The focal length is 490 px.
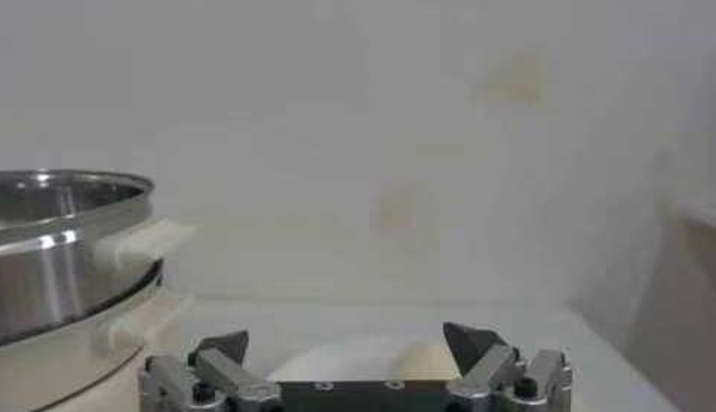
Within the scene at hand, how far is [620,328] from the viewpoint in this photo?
74.6 cm

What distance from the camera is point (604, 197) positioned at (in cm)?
70.3

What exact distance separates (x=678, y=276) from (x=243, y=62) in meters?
0.689

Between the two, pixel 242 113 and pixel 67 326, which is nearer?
pixel 67 326

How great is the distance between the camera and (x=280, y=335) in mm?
614

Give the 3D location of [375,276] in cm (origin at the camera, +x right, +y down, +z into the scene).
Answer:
(2.5, 10.4, 72.0)

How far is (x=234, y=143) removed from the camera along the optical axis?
0.683 meters

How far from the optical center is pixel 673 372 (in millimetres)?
765

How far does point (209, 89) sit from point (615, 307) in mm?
666

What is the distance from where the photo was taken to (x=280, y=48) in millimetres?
658

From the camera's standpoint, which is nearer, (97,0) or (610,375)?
(610,375)

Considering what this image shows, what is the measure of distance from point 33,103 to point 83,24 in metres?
0.136

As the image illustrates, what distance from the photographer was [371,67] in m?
0.664

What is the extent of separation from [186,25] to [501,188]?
1.605 ft

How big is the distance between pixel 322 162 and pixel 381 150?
0.276 feet

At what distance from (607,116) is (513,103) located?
12.7cm

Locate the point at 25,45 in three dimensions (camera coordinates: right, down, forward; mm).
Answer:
(-469, -227, 661)

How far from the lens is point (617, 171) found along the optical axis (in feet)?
2.285

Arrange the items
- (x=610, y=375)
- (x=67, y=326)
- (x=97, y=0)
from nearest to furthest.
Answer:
(x=67, y=326) → (x=610, y=375) → (x=97, y=0)

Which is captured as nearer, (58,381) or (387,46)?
(58,381)

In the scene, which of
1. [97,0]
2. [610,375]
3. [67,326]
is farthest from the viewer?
[97,0]

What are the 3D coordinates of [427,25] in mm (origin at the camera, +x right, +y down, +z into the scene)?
(90, -235, 655)

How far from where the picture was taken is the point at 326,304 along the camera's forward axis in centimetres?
70.9
